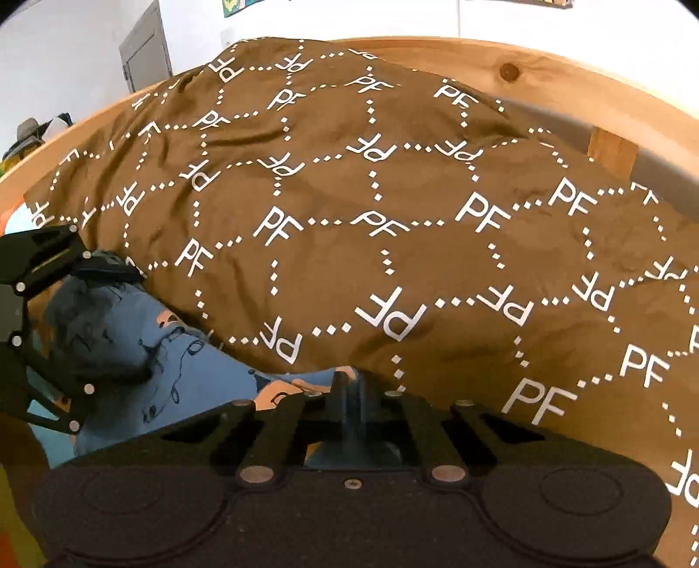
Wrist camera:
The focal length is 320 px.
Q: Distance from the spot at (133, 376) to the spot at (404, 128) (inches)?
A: 10.9
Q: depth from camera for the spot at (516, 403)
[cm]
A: 14.3
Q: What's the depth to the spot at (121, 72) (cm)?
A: 121.1
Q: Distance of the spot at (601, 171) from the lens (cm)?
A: 19.3
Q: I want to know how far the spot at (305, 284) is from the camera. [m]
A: 0.200
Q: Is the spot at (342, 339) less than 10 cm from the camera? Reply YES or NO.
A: NO.
